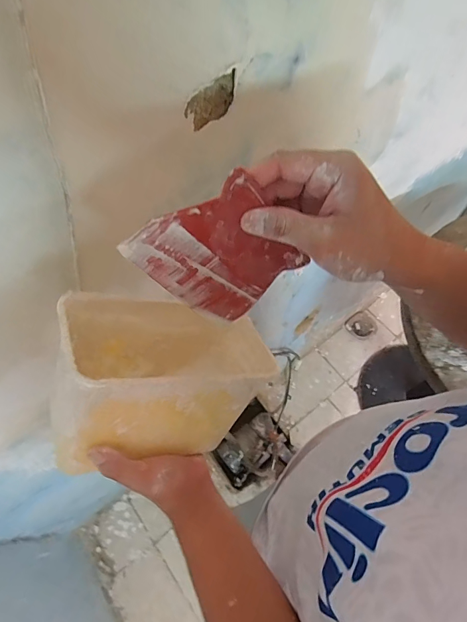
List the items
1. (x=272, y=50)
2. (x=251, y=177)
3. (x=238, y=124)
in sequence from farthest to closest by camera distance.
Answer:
(x=238, y=124)
(x=272, y=50)
(x=251, y=177)

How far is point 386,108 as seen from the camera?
0.620 m

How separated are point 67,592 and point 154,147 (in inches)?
46.84

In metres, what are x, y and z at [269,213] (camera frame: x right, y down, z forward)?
(0.025, -0.068, 0.269)

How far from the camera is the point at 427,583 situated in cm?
18.6

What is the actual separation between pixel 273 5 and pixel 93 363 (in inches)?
14.74

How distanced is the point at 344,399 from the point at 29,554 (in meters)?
1.145

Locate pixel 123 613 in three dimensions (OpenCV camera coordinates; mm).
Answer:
(-346, 954, 1206)

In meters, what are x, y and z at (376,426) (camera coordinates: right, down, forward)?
(0.149, 0.120, 0.398)

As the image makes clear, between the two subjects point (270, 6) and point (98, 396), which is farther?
point (270, 6)

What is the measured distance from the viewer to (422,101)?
2.267ft

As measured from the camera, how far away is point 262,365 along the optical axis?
1.307 feet

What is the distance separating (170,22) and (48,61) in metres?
0.101

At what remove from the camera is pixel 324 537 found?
0.317m

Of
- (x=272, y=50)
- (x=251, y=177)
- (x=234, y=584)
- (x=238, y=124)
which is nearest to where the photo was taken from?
(x=251, y=177)

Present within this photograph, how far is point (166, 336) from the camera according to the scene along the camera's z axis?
421 mm

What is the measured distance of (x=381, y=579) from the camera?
210 millimetres

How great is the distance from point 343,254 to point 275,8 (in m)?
0.259

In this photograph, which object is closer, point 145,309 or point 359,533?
point 359,533

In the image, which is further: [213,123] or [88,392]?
[213,123]

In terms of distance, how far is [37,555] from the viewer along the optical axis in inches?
39.79

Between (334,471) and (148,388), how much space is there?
0.677ft

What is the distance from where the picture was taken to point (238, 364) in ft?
1.391
